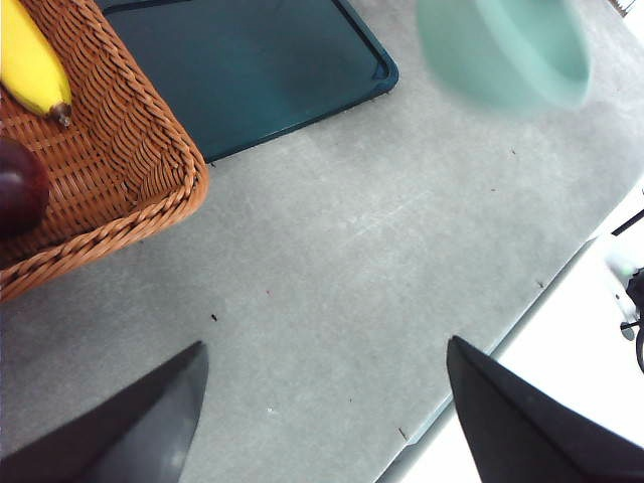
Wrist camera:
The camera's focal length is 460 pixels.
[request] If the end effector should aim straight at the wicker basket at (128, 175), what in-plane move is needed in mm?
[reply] 137 to the left and 4 up
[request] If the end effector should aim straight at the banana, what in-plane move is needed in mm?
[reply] 181 to the left and 70 up
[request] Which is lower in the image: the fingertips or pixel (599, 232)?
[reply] the fingertips
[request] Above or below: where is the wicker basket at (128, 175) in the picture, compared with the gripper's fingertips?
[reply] above
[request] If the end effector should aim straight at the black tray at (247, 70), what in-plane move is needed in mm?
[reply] 74 to the left and 71 up
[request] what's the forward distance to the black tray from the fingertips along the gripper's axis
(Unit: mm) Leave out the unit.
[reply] 329
